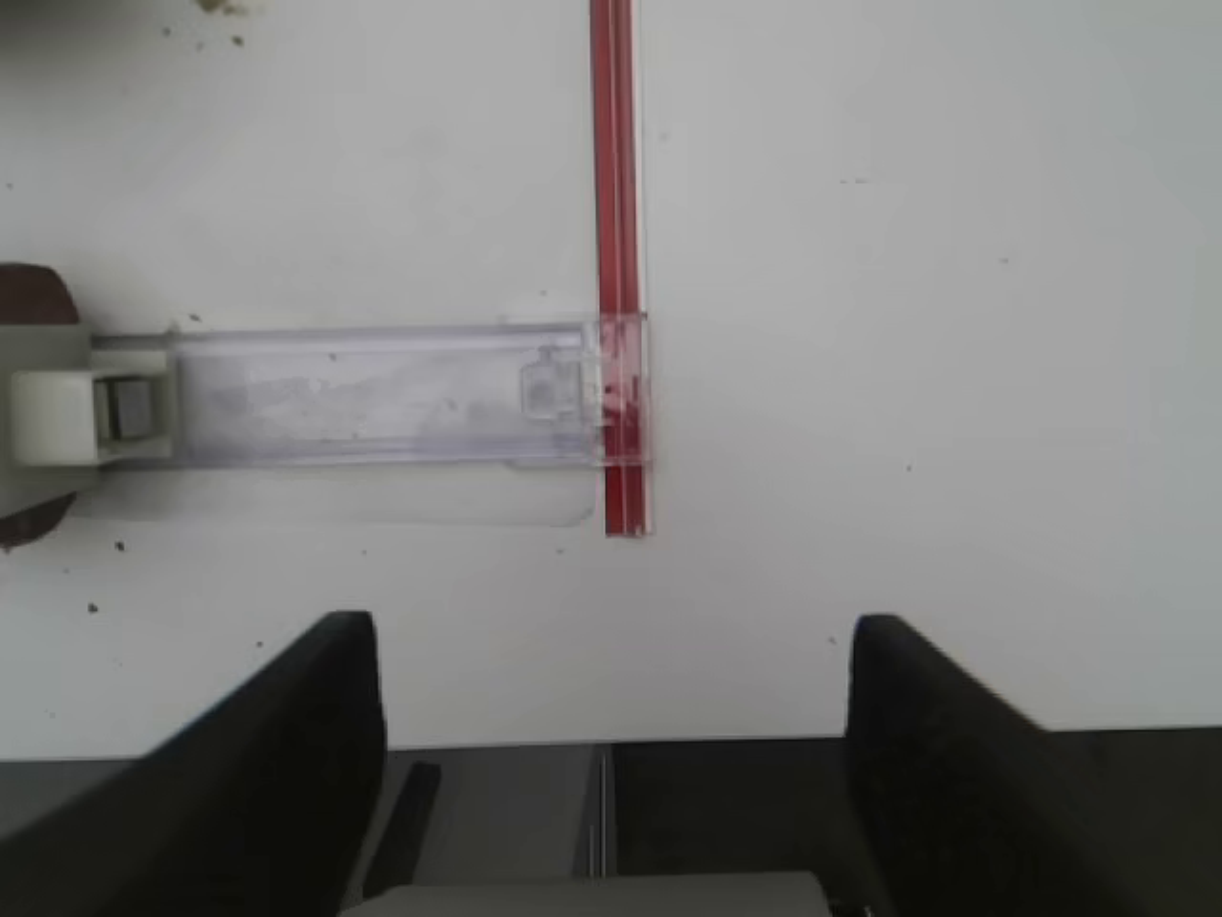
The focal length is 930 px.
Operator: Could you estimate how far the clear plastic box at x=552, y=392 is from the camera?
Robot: 236 mm
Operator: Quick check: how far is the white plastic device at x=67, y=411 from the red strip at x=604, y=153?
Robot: 132 mm
